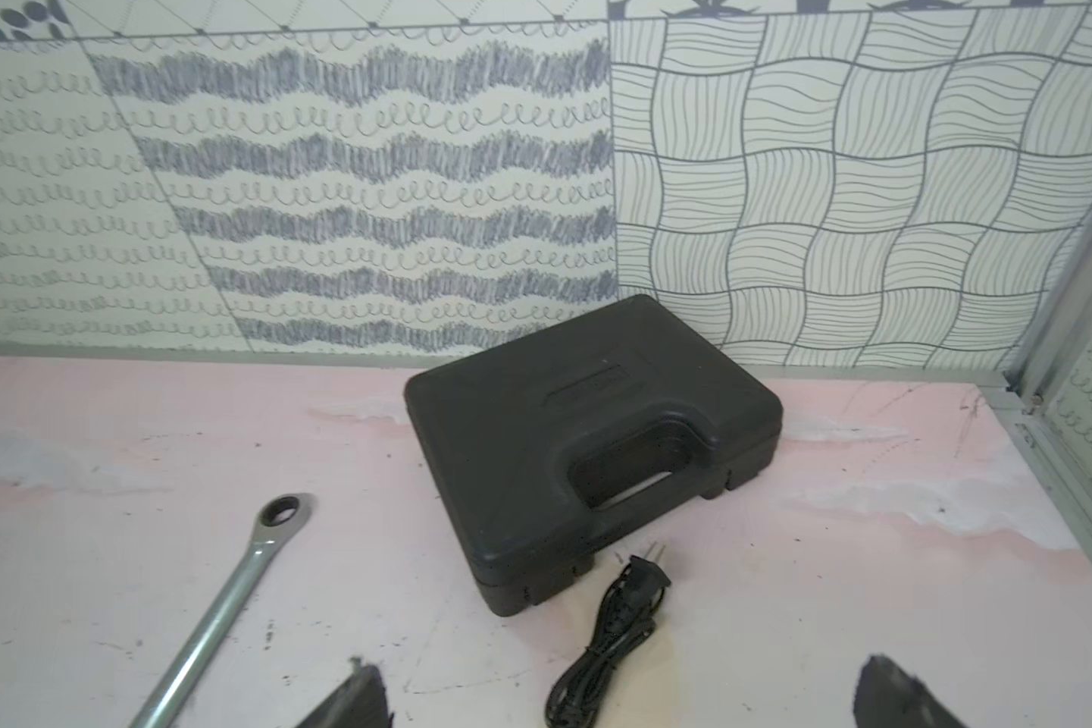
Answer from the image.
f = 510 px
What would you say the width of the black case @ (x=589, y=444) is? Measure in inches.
about 9.0 in

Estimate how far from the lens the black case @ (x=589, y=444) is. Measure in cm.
about 33.9 cm

